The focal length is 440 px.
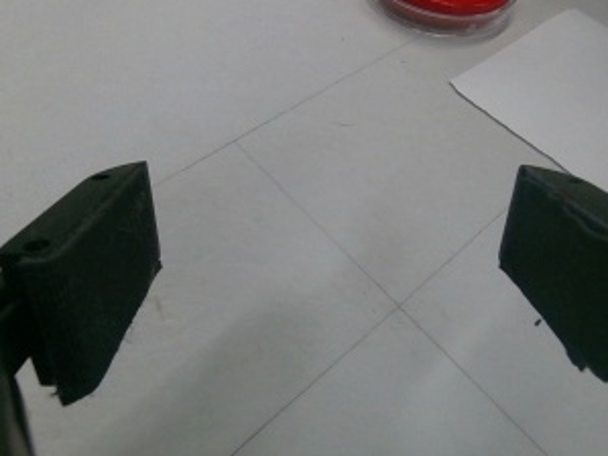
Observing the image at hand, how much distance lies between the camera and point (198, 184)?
0.169 metres

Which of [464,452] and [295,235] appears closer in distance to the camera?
[464,452]

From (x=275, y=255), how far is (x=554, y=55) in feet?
0.592

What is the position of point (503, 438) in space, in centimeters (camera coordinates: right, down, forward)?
(5.8, 6.1, 12.8)

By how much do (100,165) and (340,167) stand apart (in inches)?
3.69

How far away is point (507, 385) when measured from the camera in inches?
5.36

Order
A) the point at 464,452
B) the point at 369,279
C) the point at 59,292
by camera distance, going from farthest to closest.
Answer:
the point at 369,279 > the point at 464,452 > the point at 59,292

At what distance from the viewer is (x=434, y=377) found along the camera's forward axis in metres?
0.136

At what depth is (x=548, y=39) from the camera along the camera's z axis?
0.230m

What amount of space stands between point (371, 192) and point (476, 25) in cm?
12.0

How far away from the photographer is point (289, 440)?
4.88 inches

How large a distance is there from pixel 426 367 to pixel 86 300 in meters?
0.104

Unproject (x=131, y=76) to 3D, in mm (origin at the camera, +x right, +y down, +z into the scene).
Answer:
(-78, -68, 197)

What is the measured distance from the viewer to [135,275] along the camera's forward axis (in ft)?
0.293

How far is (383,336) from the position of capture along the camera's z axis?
0.142 metres

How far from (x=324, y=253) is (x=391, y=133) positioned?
0.066m

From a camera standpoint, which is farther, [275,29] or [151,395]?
[275,29]

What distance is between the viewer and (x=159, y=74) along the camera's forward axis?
0.199 metres

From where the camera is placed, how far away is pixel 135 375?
131 mm

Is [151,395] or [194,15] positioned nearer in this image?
[151,395]

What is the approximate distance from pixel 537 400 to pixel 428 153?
0.099m

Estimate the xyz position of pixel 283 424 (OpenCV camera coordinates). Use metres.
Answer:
(-0.006, 0.056, 0.126)

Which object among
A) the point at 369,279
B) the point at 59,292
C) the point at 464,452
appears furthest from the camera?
the point at 369,279
